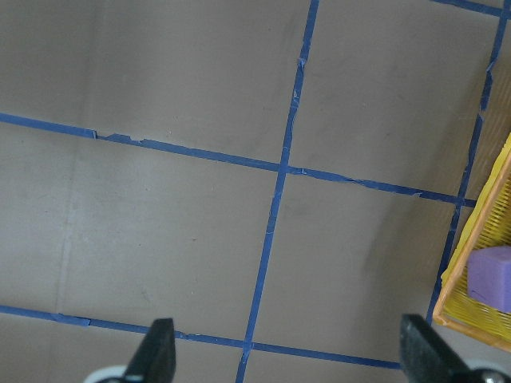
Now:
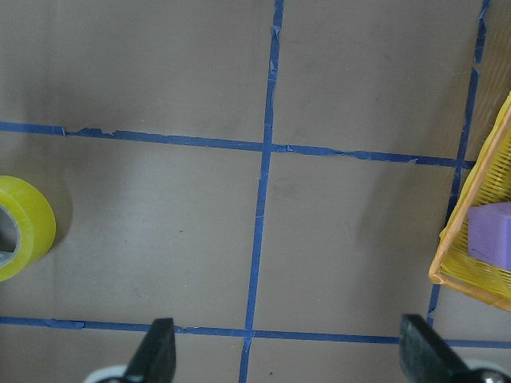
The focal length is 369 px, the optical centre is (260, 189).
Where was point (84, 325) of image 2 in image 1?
[90, 322]
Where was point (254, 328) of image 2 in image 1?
[253, 340]
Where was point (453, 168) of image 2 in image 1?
[454, 205]
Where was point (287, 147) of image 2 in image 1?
[302, 170]
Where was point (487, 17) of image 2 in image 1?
[493, 71]
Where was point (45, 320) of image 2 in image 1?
[52, 314]
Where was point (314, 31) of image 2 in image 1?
[337, 67]
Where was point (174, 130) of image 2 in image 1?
[198, 144]
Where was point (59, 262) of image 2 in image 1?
[73, 259]
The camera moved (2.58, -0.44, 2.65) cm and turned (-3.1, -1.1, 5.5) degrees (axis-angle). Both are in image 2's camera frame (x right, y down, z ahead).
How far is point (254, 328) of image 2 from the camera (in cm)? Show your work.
Match in image 1: (253, 340)
Lens distortion: small
Without the rotation = (253, 340) rotated by (3.1, 1.1, -5.5) degrees = (273, 317)
Shift in x = 273 - 254 = 19 px
Pixels from centre = 273 - 260 = 13 px
Depth = (focal length * move right - pixels from centre * move ahead) / shift = (369 * 2.58 - 13 * 2.65) / 19 = (952.02 - 34.45) / 19 = 917.57 / 19 = 48.3 cm
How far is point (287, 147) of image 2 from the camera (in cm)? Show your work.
Match in image 1: (302, 170)
Lens distortion: small
Without the rotation = (302, 170) rotated by (3.1, 1.1, -5.5) degrees = (306, 146)
Shift in x = 306 - 287 = 19 px
Pixels from centre = 306 - 260 = 46 px
Depth = (focal length * move right - pixels from centre * move ahead) / shift = (369 * 2.58 - 46 * 2.65) / 19 = (952.02 - 121.9) / 19 = 830.12 / 19 = 43.7 cm
